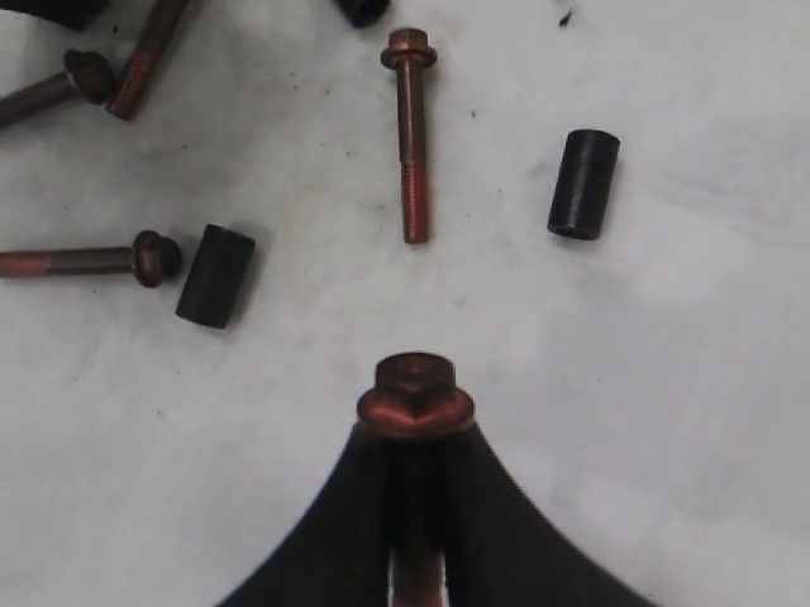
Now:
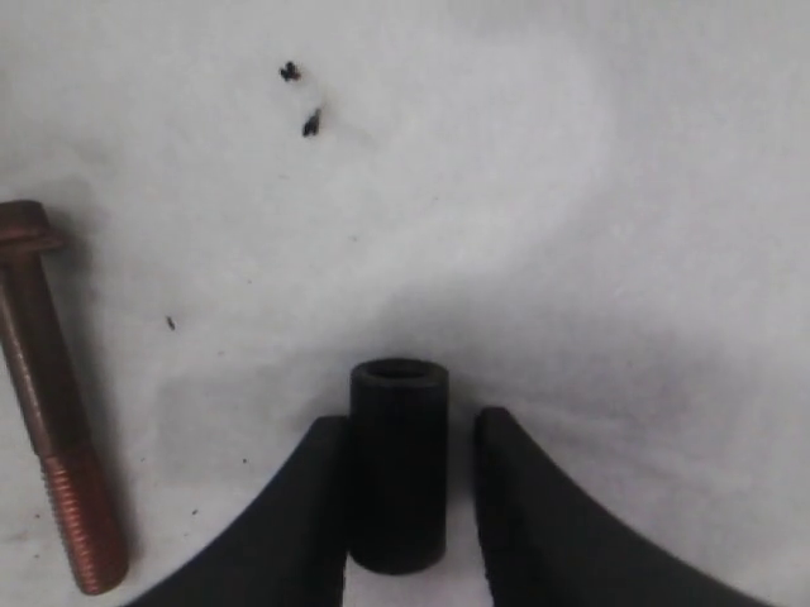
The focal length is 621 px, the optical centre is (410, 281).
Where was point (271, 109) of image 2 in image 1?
[545, 14]
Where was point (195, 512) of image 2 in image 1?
[468, 216]
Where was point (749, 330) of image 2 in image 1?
[791, 150]
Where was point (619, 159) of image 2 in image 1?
[725, 55]
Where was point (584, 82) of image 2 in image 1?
[709, 17]
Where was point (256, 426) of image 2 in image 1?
[509, 172]
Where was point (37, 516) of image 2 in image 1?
[382, 207]
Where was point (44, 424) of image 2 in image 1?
[411, 144]
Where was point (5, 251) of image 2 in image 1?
[415, 55]
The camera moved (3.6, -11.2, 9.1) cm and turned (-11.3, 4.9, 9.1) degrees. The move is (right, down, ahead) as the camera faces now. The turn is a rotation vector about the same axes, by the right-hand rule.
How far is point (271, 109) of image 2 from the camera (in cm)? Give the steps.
In image 1: (545, 14)
Lens distortion: small
With the camera's turn undone = (545, 14) rotated by (11.3, -4.9, -9.1) degrees = (444, -158)
Disparity in y = -158 - 109 = -267 px
Pixels from centre = -158 - 281 = -439 px
Depth = (focal length · move down - pixels from centre · move ahead) / disparity = (621 · (-11.2) - (-439) · 9.1) / (-267) = (-6955.2 - (-3994.9)) / (-267) = -2960.3 / (-267) = 11.1 cm
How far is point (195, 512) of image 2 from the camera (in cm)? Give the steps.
In image 1: (468, 216)
Lens distortion: small
With the camera's turn undone = (468, 216) rotated by (11.3, -4.9, -9.1) degrees = (395, 84)
Disparity in y = 84 - 512 = -428 px
Pixels from centre = 84 - 281 = -197 px
Depth = (focal length · move down - pixels from centre · move ahead) / disparity = (621 · (-11.2) - (-197) · 9.1) / (-428) = (-6955.2 - (-1792.7)) / (-428) = -5162.5 / (-428) = 12.1 cm
